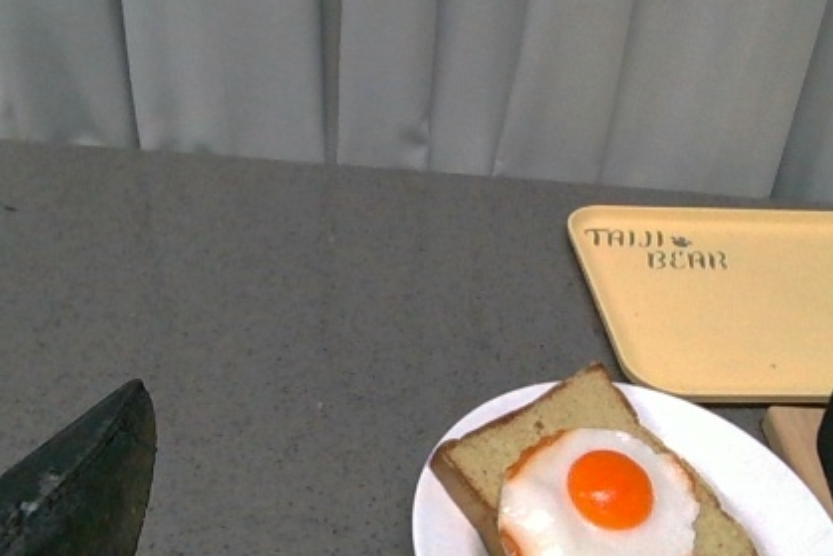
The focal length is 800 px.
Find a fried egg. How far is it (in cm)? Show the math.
Pixel: (596, 509)
Edge pixels: (499, 520), (694, 520)
Apparent size = 694 - 499 = 195 px
True size ≈ 8.6 cm
Distance from the camera = focal length × true size / apparent size = 800 × 8.6 / 195 = 35.3 cm
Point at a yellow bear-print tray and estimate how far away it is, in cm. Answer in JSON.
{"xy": [724, 303], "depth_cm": 58.9}
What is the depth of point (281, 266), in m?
0.60
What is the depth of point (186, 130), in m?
0.74
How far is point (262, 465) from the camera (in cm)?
43.1
